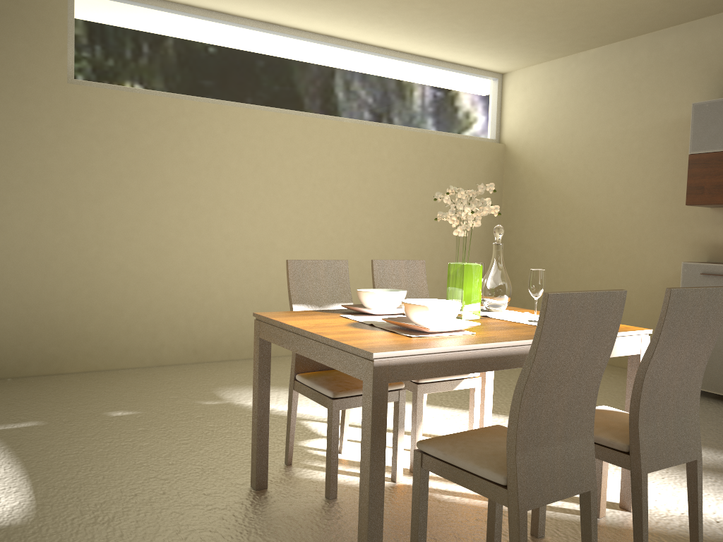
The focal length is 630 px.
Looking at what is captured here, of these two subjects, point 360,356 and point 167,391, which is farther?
point 167,391

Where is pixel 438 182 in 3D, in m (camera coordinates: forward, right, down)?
(6.55, 0.80, -0.93)

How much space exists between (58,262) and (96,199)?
0.56 meters

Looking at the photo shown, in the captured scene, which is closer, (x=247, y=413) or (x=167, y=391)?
(x=247, y=413)

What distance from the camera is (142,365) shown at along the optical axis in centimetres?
511

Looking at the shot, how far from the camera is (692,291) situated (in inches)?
80.5

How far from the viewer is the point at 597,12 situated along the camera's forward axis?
16.5 ft

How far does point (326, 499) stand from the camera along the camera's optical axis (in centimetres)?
272

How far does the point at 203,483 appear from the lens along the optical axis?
2.84m

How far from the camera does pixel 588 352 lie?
1836 mm

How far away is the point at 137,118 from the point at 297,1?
1586 millimetres

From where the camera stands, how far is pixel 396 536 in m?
2.41

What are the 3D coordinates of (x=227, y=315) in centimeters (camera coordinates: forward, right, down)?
(546, -117, 39)

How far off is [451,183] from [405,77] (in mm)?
1195

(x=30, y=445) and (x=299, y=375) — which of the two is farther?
(x=30, y=445)

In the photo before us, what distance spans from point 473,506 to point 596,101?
4.55 metres

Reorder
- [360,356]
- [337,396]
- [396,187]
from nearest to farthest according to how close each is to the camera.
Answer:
[360,356]
[337,396]
[396,187]

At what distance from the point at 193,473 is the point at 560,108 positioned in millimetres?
5119

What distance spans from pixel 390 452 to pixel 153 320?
2.65 metres

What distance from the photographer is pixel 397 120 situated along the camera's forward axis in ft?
20.9

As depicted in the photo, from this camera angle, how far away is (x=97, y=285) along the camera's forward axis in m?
4.89

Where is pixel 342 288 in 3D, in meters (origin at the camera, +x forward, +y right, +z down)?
(3.22, -0.10, 0.09)

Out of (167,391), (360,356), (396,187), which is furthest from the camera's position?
(396,187)
